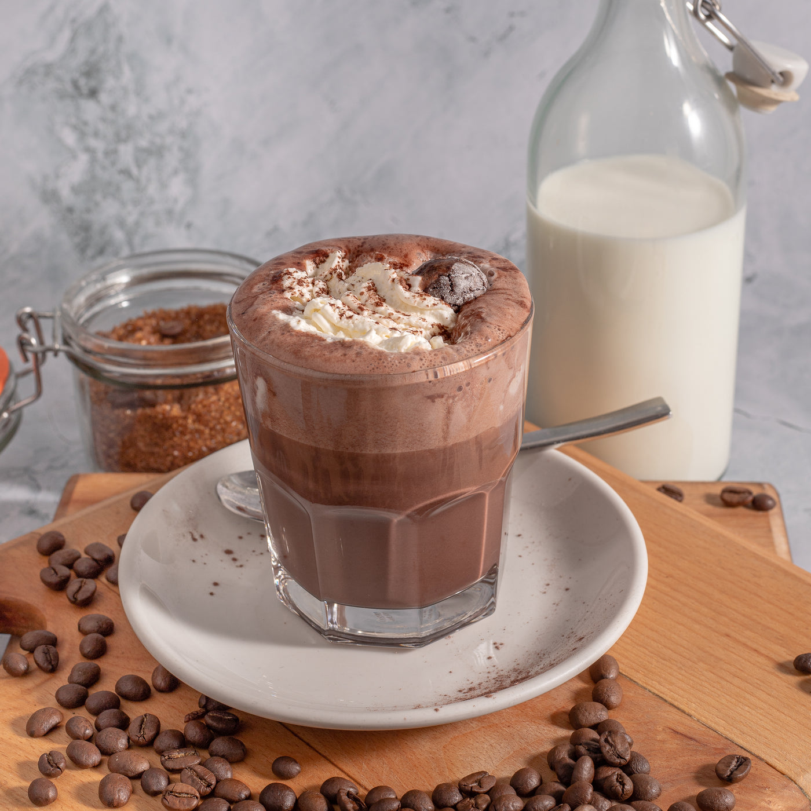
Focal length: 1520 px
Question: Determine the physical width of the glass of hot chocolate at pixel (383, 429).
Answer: 7.5 centimeters

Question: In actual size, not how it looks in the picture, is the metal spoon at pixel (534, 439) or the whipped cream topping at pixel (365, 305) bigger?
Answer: The metal spoon

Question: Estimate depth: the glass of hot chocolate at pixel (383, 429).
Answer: 40.3 centimeters

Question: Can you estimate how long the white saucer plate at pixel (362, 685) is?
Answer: 15.0 centimeters

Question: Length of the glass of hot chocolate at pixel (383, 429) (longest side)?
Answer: 11.2 centimeters

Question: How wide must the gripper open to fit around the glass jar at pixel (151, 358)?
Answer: 7.7 centimeters

